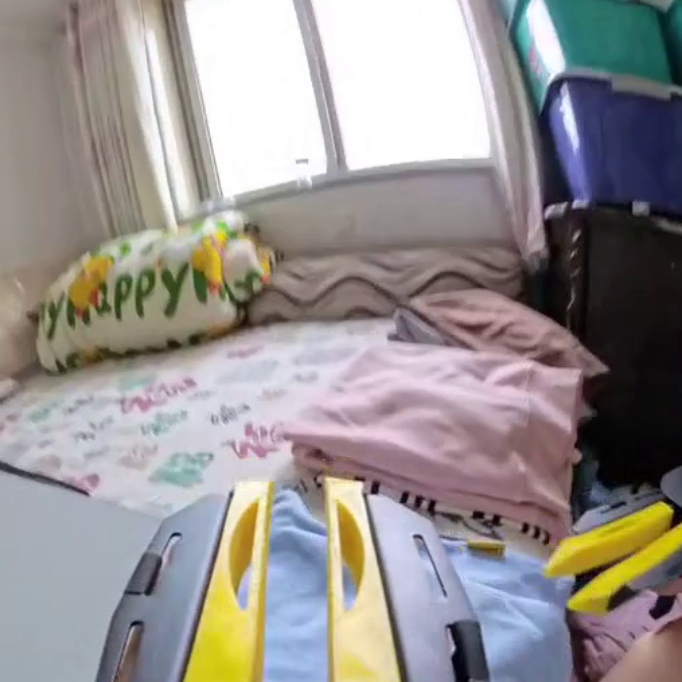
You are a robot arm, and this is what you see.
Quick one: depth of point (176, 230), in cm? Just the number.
154.1
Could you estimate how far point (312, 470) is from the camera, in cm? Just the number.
51.9
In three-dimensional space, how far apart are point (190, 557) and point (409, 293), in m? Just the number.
1.294
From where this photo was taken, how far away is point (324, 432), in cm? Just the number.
49.0
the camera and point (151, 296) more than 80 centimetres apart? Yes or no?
Yes
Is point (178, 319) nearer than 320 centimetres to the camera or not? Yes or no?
Yes
